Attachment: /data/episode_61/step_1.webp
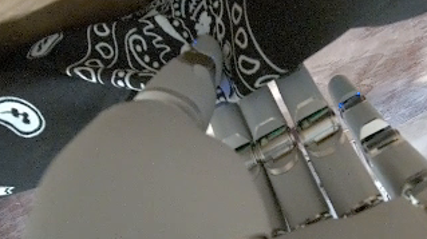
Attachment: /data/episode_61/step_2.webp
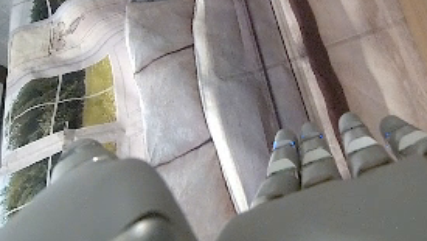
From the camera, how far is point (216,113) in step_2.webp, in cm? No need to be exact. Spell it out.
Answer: Sixty-one centimetres.
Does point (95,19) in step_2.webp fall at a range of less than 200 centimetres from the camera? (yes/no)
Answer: Yes.
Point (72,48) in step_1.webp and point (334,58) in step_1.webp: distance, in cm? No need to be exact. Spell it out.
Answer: Forty-seven centimetres.
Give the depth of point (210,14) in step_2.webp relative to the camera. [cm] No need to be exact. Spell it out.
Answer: Seventy-two centimetres.
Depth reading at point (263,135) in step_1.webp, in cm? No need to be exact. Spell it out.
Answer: Twelve centimetres.
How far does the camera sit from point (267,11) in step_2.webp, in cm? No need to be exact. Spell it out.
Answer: Sixty-seven centimetres.
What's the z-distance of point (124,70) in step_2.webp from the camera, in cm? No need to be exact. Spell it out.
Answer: Seventy-six centimetres.
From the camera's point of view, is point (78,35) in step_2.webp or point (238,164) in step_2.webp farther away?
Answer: Point (78,35) in step_2.webp.
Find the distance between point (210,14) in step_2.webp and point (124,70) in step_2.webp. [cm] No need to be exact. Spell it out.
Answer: Twenty-one centimetres.
